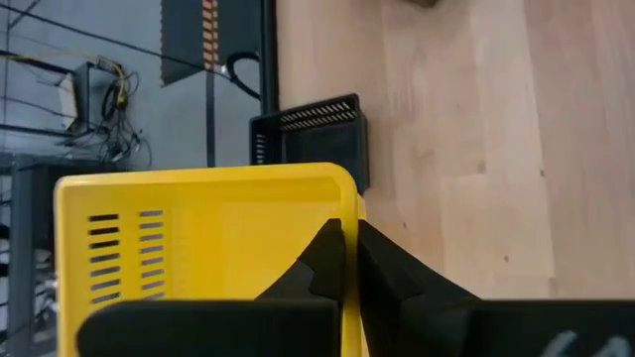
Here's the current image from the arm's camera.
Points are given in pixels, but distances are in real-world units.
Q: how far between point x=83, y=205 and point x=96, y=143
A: ~2.8 m
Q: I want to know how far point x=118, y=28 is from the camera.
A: ~2.4 m
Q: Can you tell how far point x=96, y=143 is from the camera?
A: ~2.4 m
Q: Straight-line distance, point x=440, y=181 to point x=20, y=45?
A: ~4.3 m
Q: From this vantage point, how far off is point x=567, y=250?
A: ~0.3 m
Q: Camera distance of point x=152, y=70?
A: ~2.1 m
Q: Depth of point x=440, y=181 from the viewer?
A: ~0.3 m
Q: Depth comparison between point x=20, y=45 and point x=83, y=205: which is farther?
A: Point x=20, y=45
